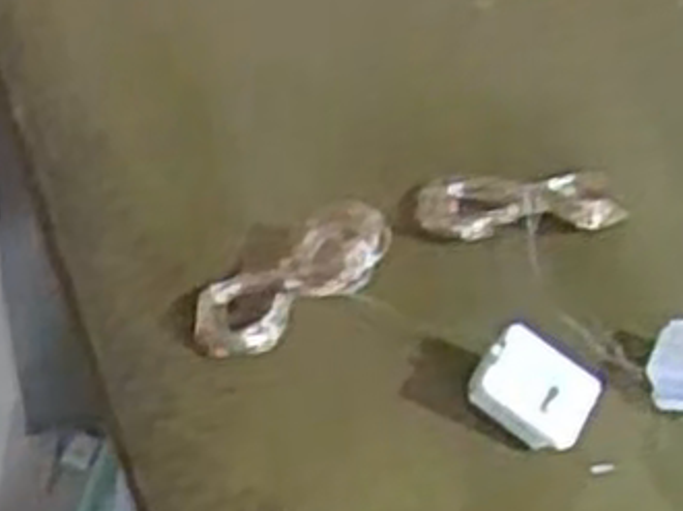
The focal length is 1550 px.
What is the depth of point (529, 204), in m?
0.38
